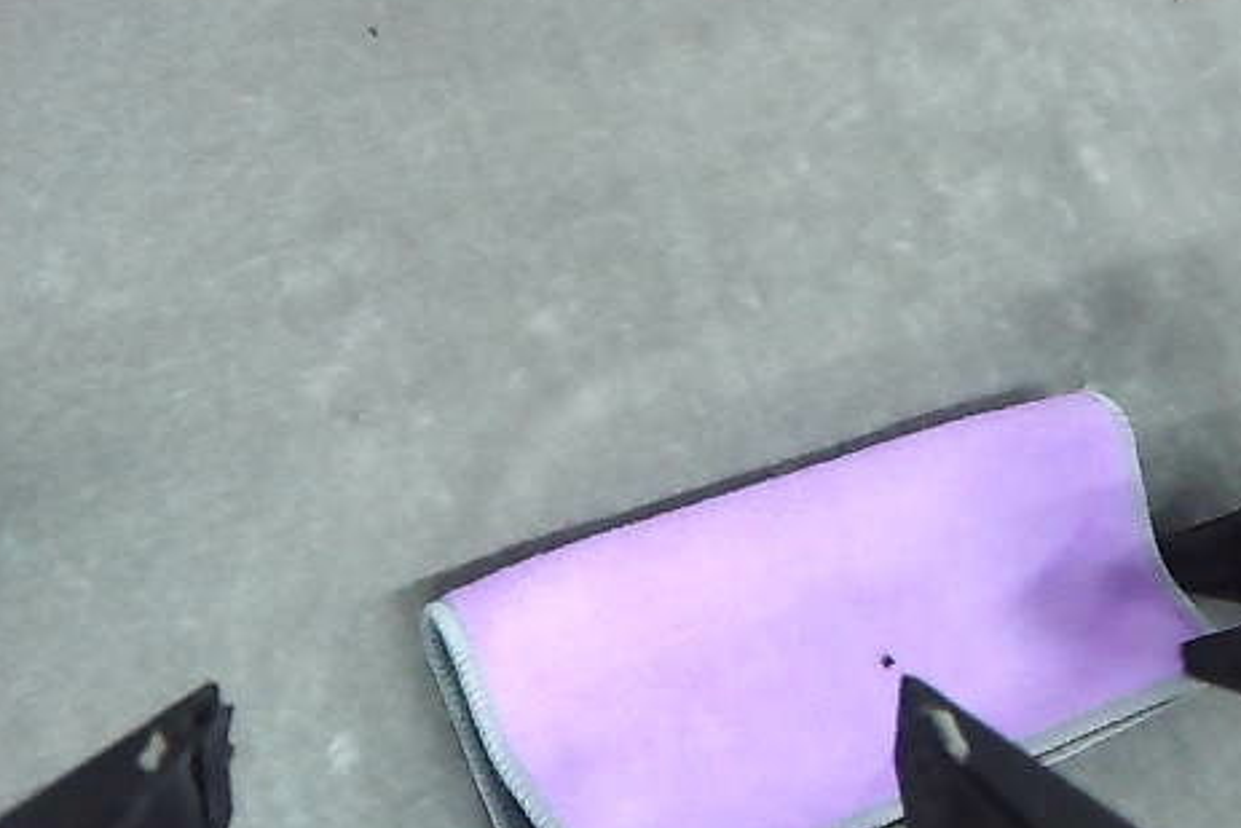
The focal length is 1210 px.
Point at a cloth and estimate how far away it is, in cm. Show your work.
Location: (810, 647)
Endpoints: (760, 480), (886, 825)
Apparent size = √((886 − 760)² + (825 − 480)²) = 367 px
True size ≈ 10.7 cm
Distance from the camera = focal length × true size ÷ apparent size = 1210 × 10.7 ÷ 367 = 35.3 cm
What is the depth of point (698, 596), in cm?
35.8
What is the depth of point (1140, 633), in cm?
40.8
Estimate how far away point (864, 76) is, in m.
0.47
